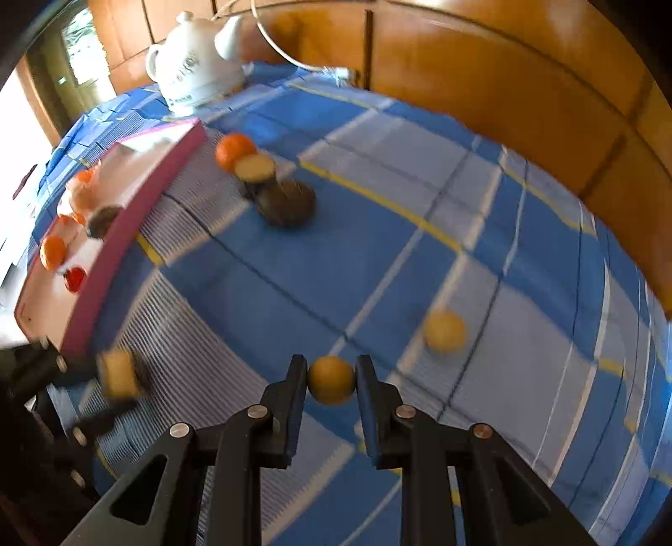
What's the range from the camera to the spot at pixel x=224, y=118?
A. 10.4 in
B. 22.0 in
A
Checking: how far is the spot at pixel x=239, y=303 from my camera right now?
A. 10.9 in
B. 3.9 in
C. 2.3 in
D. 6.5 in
D
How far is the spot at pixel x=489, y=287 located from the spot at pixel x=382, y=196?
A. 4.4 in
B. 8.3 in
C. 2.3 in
A
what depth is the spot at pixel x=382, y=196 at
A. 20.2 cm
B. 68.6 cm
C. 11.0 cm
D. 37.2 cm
A
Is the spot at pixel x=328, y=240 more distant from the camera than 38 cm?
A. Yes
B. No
B
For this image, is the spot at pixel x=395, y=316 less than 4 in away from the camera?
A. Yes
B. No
B
